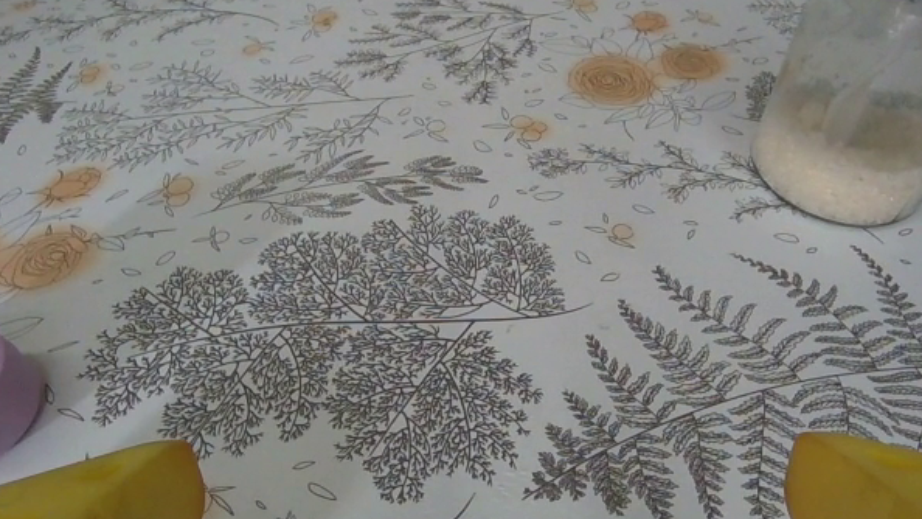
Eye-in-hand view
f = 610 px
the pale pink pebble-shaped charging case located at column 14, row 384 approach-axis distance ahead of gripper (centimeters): 7
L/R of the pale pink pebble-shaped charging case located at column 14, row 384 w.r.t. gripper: left
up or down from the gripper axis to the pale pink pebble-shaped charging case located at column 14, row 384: down
